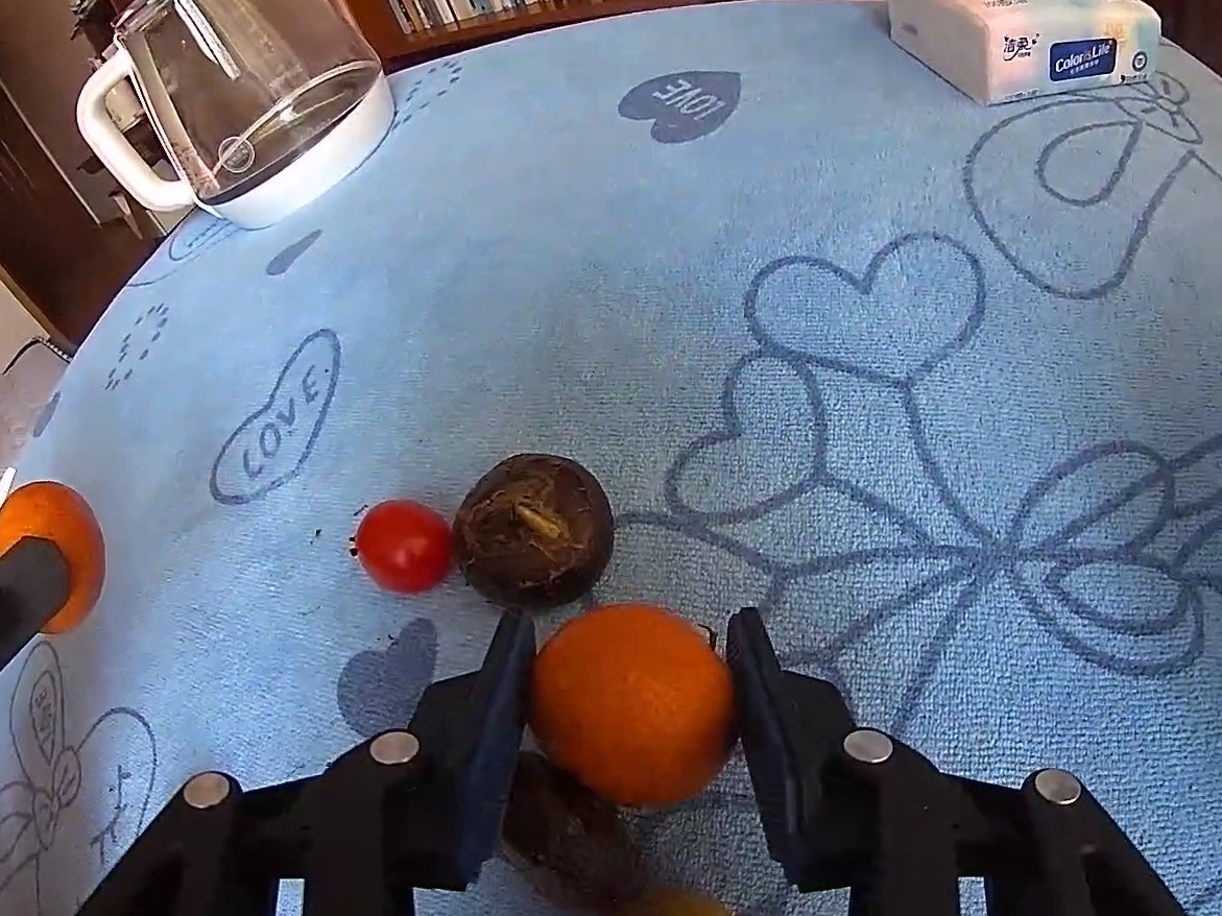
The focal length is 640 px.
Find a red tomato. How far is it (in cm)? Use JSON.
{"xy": [403, 543], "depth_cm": 15.9}
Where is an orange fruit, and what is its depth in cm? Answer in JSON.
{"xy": [629, 707], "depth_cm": 9.8}
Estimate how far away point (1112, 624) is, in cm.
11.6
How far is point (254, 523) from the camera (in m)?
0.207
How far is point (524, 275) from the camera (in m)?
0.231
